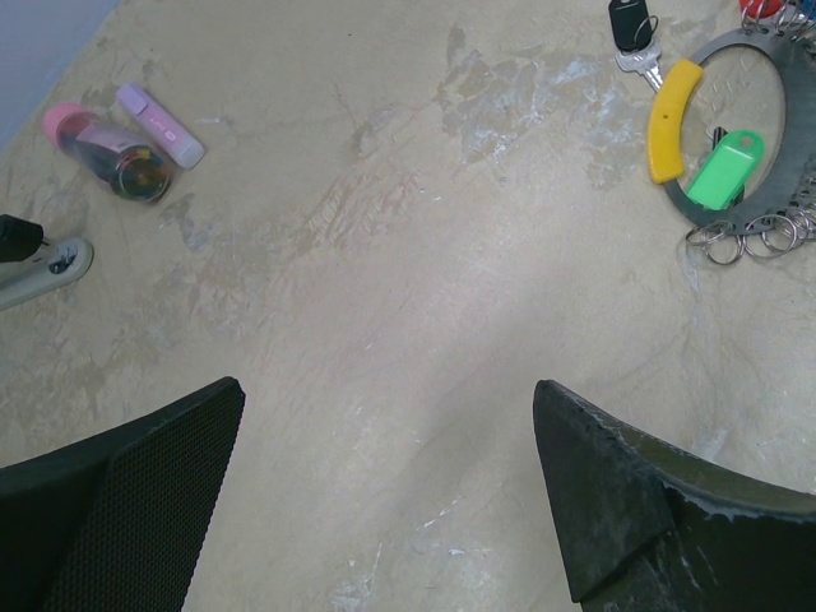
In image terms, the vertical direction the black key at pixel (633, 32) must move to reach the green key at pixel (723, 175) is down.
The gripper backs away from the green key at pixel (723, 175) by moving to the left.
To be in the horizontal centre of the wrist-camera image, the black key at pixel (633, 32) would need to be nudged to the left.
